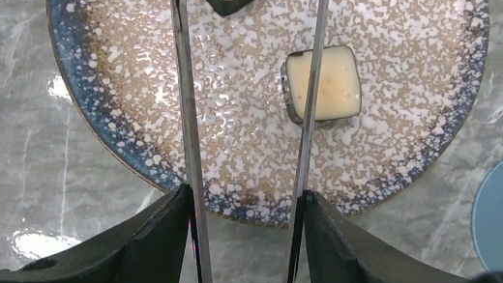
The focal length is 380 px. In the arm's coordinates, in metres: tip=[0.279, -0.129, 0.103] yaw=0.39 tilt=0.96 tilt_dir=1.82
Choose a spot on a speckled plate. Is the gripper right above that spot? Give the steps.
Speckled plate: pixel (408, 5)
Spot straight below the gripper: (225, 189)
Gap right in the picture ≈ 0.122 m
Gap up in the picture ≈ 0.125 m
Picture right, in the arm's axes = (cos(yaw), sin(yaw)) = (cos(0.39), sin(0.39)) = (0.925, 0.380)
Picture up, in the arm's axes = (-sin(yaw), cos(yaw)) = (-0.380, 0.925)
Move = gap right × picture right + gap up × picture up = 0.122 × (0.925, 0.380) + 0.125 × (-0.380, 0.925) = (0.065, 0.162) m
New position = tip + move = (0.279, -0.129) + (0.065, 0.162) = (0.344, 0.033) m
Distance to move = √(0.065² + 0.162²) = 0.175 m
Lined up (within 0.02 m)? 0.175 ≥ 0.02, so no
